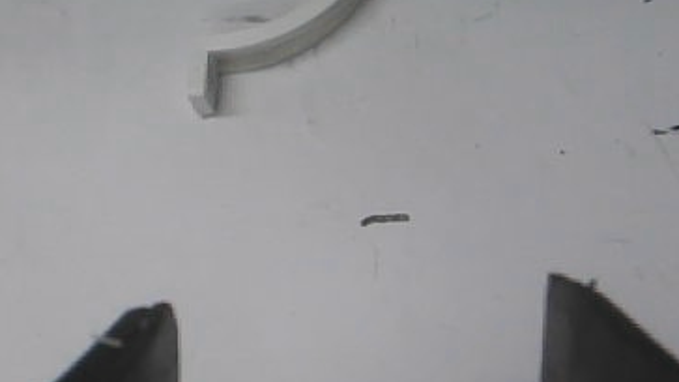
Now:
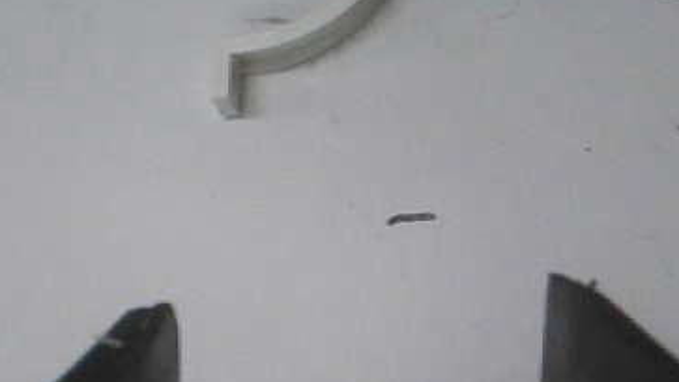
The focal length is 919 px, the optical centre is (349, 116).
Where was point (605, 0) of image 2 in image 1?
[583, 4]
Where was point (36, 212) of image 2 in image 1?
[10, 208]
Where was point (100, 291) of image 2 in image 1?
[73, 287]
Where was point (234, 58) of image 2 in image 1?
[212, 57]
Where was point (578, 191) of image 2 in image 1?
[553, 195]
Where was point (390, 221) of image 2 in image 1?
[363, 222]
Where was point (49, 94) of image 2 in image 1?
[25, 89]
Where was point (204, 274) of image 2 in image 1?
[178, 272]
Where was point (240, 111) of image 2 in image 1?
[216, 110]
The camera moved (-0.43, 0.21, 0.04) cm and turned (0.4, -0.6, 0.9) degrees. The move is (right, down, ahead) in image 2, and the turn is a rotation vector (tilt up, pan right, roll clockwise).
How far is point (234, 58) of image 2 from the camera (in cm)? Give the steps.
Match in image 1: (212, 57)
Lens distortion: small
With the camera's turn undone = (212, 57) rotated by (-0.4, 0.6, -0.9) degrees = (221, 66)
Disparity in x = 221 - 234 = -13 px
Pixels from centre = 221 - 349 = -128 px
Depth = (focal length * move right - pixels from centre * move ahead) / disparity = (919 * (-0.43) - (-128) * 0.04) / (-13) = (-395.17 - (-5.12)) / (-13) = -390.05 / (-13) = 30.0 cm
